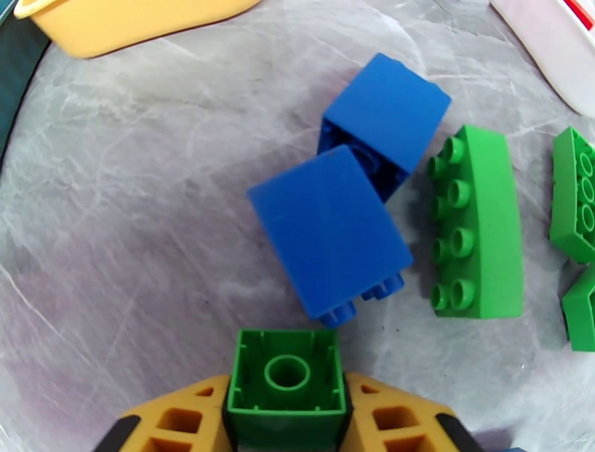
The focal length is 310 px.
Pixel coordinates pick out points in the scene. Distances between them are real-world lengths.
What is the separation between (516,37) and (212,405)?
0.277 metres

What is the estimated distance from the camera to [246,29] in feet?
0.444

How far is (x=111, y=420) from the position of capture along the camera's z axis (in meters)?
0.095

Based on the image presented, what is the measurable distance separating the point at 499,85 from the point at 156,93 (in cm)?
18.4

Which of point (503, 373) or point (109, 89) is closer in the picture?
point (503, 373)

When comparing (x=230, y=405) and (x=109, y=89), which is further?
(x=109, y=89)

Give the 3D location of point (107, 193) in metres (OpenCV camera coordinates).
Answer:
(-0.078, -0.017, 0.116)

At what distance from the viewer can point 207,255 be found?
0.110 metres

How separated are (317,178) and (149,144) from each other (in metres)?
0.081

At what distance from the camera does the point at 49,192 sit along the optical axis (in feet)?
0.385

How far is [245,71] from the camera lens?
0.421 feet

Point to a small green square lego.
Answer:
(286, 379)

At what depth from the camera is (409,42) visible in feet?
0.439

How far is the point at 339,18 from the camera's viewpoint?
137 millimetres

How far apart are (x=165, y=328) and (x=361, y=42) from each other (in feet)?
0.518

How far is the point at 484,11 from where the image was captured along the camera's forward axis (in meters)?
0.147

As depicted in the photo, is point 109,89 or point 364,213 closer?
point 364,213

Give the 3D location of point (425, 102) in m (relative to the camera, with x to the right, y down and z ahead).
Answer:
(0.045, -0.043, 0.089)
